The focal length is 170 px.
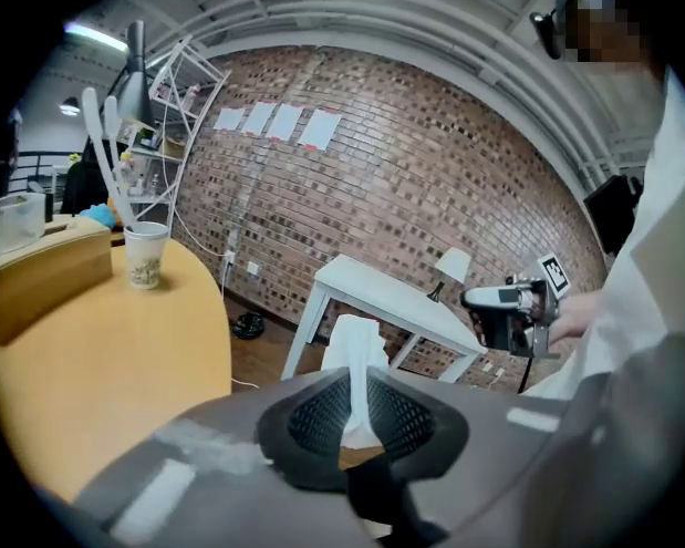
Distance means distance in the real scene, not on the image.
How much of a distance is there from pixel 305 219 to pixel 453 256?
3.289ft

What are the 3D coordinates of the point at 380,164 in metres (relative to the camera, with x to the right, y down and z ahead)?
(0.242, -0.732, 0.990)

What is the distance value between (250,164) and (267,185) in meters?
0.255

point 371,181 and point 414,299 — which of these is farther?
point 371,181

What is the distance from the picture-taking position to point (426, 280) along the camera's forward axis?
1.119m

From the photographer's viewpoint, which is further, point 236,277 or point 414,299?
point 236,277

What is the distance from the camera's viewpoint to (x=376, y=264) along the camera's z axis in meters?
1.149

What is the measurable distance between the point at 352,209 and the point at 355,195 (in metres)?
0.099

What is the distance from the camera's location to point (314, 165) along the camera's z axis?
1053 mm

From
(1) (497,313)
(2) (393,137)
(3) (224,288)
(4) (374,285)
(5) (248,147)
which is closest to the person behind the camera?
(1) (497,313)

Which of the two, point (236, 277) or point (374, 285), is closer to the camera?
point (374, 285)

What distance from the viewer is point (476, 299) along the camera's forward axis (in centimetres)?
19.0

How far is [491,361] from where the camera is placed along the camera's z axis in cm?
116.6

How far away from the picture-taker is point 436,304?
938 mm

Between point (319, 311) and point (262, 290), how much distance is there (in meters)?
0.531

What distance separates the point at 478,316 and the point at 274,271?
1307 mm

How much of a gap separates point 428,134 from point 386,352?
1.703 meters

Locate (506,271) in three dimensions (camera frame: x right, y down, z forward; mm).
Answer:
(1294, -34, 992)

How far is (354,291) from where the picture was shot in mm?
579

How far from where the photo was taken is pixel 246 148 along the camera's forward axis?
1.083 m

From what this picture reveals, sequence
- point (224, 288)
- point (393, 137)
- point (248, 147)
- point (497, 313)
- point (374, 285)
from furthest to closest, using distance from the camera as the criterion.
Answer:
1. point (224, 288)
2. point (248, 147)
3. point (393, 137)
4. point (374, 285)
5. point (497, 313)

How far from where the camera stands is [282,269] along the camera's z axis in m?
1.264

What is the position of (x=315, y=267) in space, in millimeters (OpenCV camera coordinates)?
(-195, -49, 1219)
